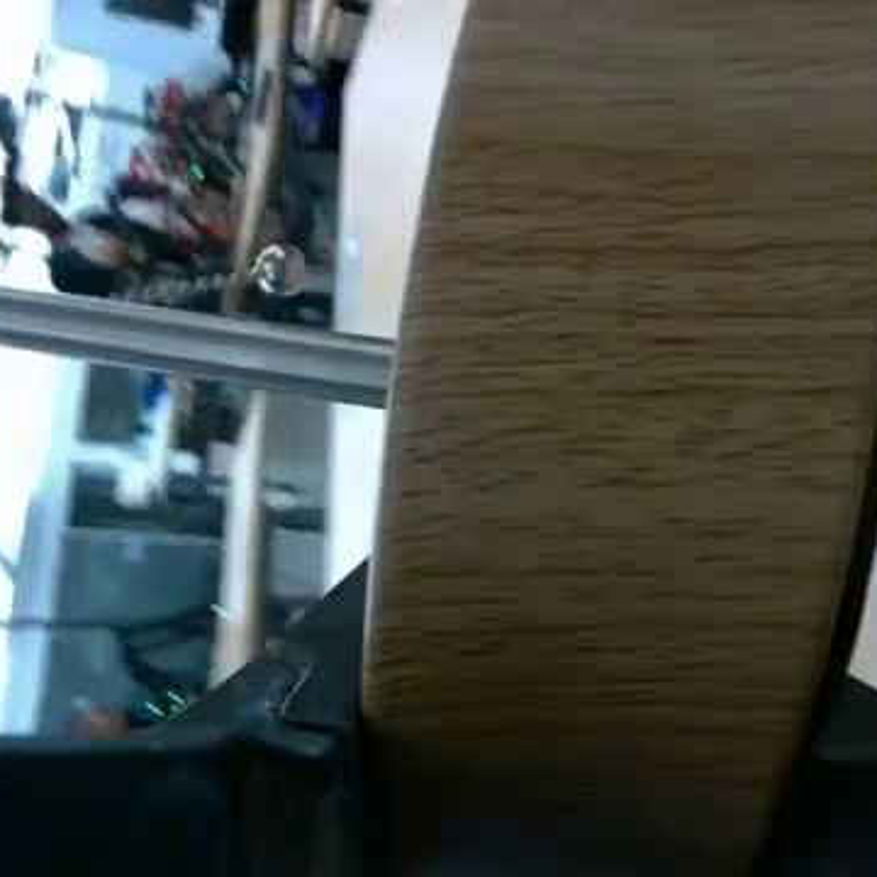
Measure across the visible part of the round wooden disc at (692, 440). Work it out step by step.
Actual size ≈ 3.7 cm
Edge pixels: (390, 403), (866, 462)
Size in pixels = √((866 - 390)² + (462 - 403)²) = 480 px
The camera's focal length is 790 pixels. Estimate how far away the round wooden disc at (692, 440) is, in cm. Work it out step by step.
Distance = focal length · actual size / size in pixels = 790 · 3.7 / 480 = 6.1 cm
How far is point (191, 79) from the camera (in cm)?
407.5
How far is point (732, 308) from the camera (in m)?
0.062
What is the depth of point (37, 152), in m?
3.964
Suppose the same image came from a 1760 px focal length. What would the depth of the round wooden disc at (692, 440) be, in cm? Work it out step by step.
Distance = focal length · actual size / size in pixels = 1760 · 3.7 / 480 = 13.6 cm
